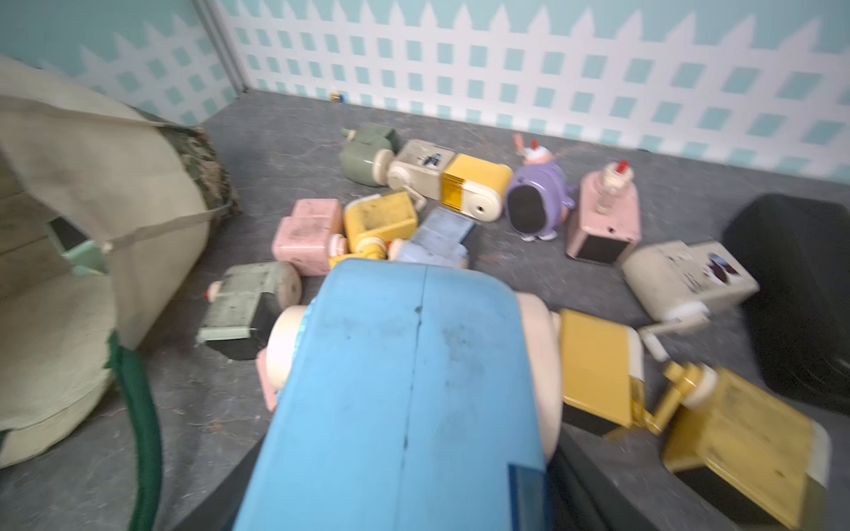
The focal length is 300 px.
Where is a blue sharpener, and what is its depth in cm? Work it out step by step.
Position in the image: (403, 390)
Edges: (278, 395), (534, 395)
Apparent size = 534 - 278 = 256 px
True size ≈ 5.7 cm
Distance = focal length · true size / apparent size = 300 · 5.7 / 256 = 6.7 cm
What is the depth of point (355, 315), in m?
0.076
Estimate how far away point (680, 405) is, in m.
0.253
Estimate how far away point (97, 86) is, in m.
0.528
